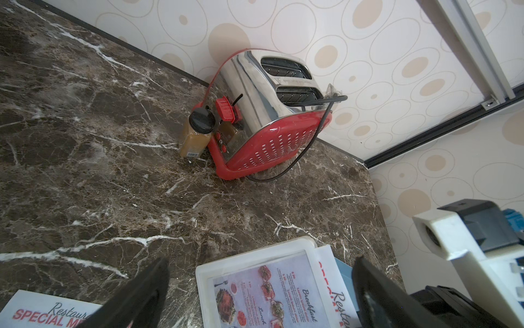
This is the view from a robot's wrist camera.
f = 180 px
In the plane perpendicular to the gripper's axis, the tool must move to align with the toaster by 0.006 m right and 0.051 m up.
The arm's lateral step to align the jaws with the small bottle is 0.100 m left.
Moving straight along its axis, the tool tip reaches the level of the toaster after 0.257 m.
